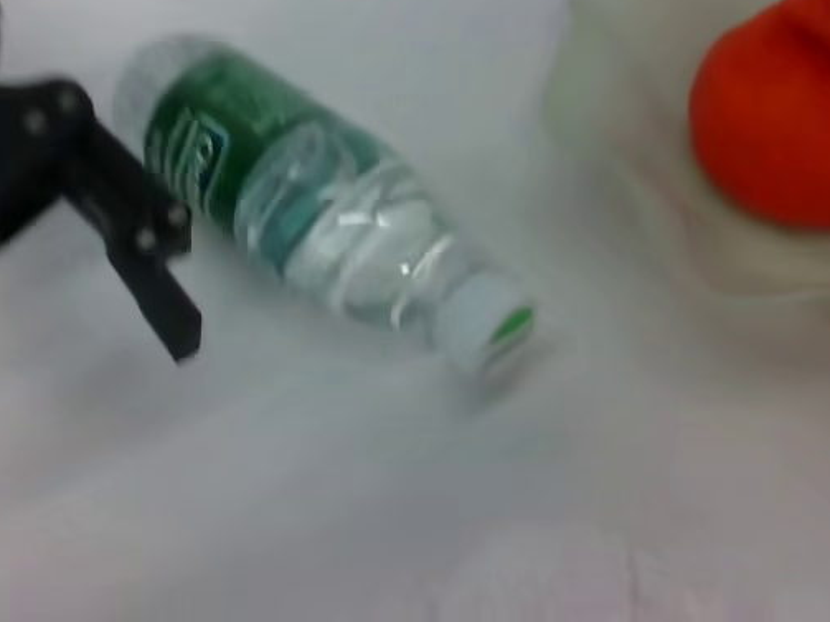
Accounting for perspective, the smaller of the white cap located at (x=487, y=315) and the bottle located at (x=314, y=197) is the white cap.
Horizontal move in the image needed to bring the bottle to the white cap located at (x=487, y=315): right.
Vertical direction in the photo, the bottle to the white cap located at (x=487, y=315): down.
